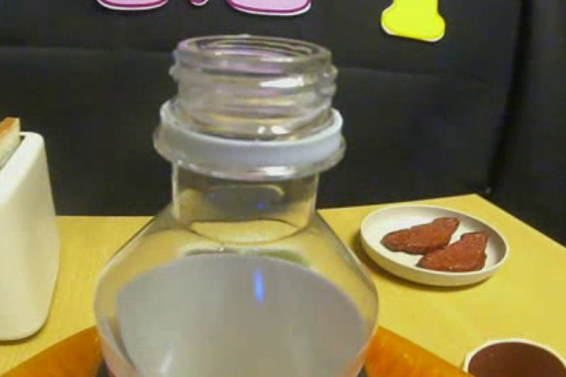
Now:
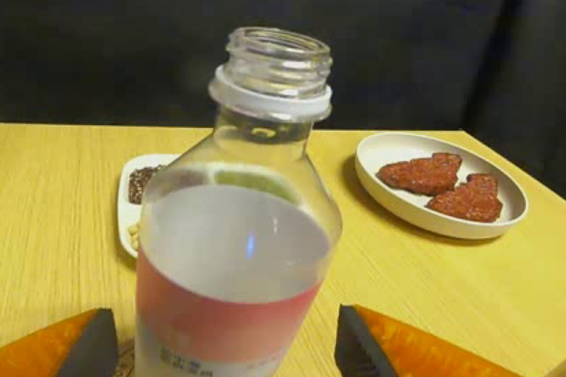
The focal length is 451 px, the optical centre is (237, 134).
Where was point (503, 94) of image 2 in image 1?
[521, 158]
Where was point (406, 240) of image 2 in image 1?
[399, 292]
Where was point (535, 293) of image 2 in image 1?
[504, 327]
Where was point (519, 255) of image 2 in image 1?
[498, 297]
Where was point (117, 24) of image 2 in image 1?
hidden
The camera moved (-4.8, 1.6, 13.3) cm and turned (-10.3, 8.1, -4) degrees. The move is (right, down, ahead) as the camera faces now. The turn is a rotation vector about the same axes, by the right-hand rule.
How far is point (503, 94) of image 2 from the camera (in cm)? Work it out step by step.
In image 1: (521, 158)
Lens distortion: too large to triangulate
Depth by eye ≈ 91.2 cm
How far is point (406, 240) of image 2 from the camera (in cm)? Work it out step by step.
In image 1: (399, 292)
Lens distortion: too large to triangulate
Depth by eye ≈ 35.8 cm
